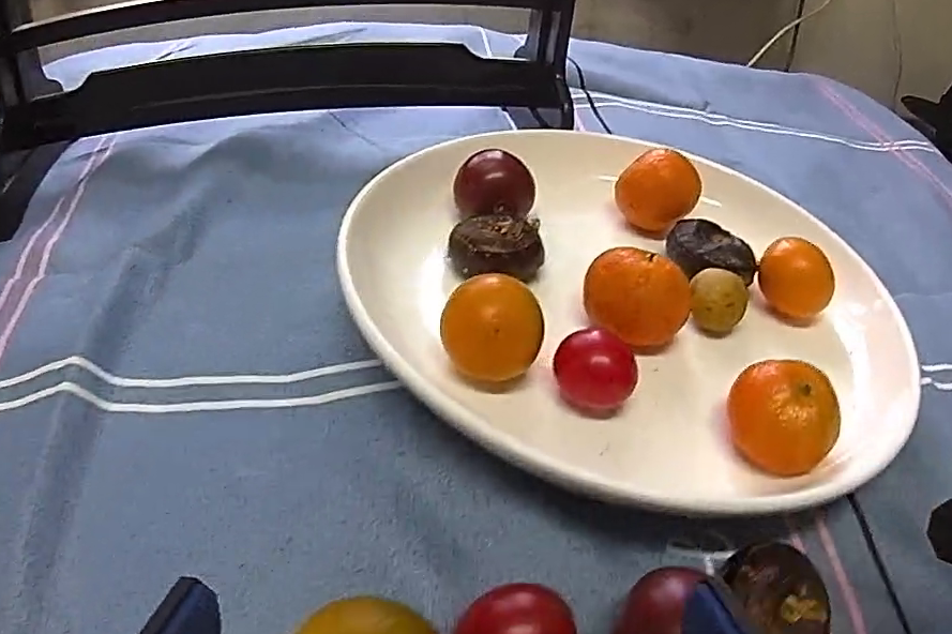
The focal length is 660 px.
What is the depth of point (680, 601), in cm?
15.6
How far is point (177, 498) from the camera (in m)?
0.20
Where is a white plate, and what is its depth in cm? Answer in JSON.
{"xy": [876, 342], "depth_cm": 25.7}
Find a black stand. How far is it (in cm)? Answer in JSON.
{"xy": [287, 63], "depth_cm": 35.1}
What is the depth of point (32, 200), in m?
0.34
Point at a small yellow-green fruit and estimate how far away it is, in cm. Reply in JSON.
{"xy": [718, 299], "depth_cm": 26.3}
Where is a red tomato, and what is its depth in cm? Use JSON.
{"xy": [594, 371], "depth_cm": 22.3}
